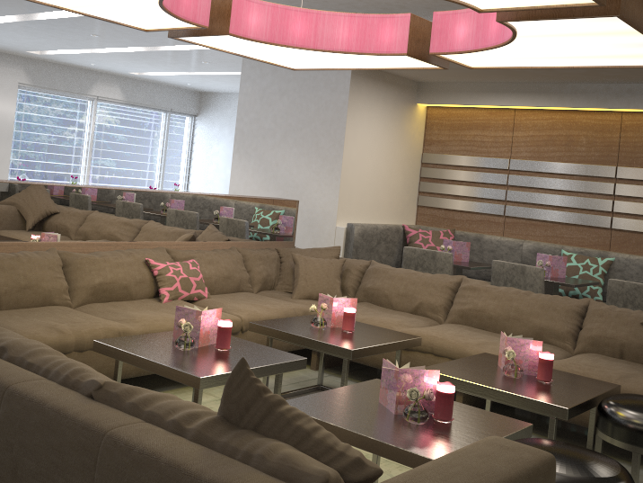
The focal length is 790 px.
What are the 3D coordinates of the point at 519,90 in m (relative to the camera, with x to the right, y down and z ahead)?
(1.69, -1.29, 6.82)

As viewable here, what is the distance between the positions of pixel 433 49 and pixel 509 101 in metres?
2.99

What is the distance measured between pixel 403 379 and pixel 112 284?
2.08 metres

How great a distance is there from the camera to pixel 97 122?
1231cm

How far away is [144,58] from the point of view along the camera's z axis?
10.0 metres

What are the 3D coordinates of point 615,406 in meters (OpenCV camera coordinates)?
(1.16, 0.64, 3.32)

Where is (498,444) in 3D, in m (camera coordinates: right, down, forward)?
(0.41, 0.47, 1.95)

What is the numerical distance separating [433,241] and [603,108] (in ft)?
5.80

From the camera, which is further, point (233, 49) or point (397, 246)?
point (397, 246)

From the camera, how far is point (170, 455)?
1620 millimetres

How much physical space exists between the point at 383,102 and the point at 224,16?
10.2 feet

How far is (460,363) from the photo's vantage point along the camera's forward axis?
12.5 ft

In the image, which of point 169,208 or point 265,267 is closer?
point 169,208

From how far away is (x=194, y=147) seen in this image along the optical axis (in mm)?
14040

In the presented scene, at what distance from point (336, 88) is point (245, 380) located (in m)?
5.10

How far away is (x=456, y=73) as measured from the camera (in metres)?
6.58

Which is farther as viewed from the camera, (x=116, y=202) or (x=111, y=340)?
(x=116, y=202)

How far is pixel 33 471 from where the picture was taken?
6.03ft

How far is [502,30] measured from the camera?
3657mm

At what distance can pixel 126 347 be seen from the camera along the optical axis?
3.35 m

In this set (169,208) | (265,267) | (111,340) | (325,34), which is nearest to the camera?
(111,340)

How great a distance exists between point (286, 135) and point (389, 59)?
102 inches

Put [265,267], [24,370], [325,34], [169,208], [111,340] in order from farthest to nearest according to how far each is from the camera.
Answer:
1. [265,267]
2. [169,208]
3. [325,34]
4. [111,340]
5. [24,370]
